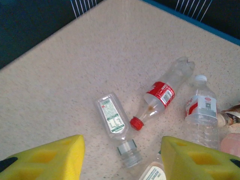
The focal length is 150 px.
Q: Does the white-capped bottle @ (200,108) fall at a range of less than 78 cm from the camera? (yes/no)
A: Yes
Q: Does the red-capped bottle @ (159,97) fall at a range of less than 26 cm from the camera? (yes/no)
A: No
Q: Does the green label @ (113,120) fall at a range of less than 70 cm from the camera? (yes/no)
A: Yes
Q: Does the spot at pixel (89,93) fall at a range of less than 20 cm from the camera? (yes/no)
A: No
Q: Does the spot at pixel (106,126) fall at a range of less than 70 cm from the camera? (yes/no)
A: Yes
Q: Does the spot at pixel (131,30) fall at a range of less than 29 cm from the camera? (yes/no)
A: No
